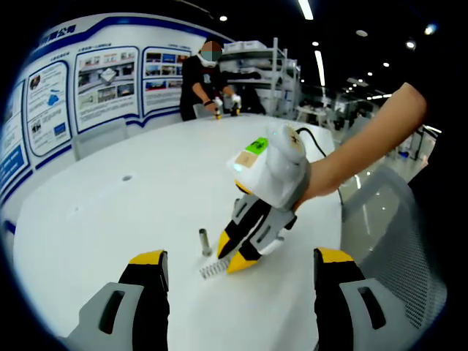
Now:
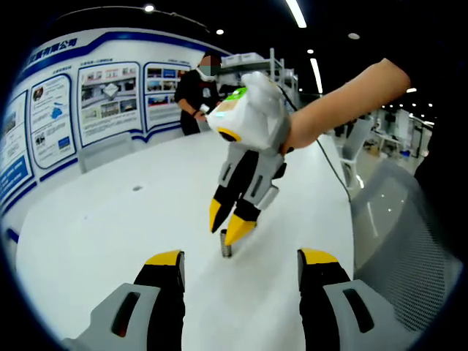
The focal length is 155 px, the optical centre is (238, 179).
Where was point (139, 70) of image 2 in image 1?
[138, 55]
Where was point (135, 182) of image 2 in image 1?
[127, 172]
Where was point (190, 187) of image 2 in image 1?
[181, 179]
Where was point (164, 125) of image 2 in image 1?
[161, 110]
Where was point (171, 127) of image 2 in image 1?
[168, 112]
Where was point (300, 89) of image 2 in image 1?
[302, 80]
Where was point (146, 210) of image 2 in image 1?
[136, 203]
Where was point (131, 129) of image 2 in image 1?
[128, 113]
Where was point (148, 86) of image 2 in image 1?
[146, 71]
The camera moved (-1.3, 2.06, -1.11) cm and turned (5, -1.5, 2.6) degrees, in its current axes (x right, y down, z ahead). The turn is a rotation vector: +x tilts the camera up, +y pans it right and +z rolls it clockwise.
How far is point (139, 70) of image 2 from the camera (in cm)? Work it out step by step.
Match in image 1: (138, 55)
Lens distortion: too large to triangulate
Depth by eye ≈ 145.9 cm
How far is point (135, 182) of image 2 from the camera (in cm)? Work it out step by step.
Match in image 1: (127, 172)
Lens distortion: too large to triangulate
Depth by eye ≈ 47.9 cm
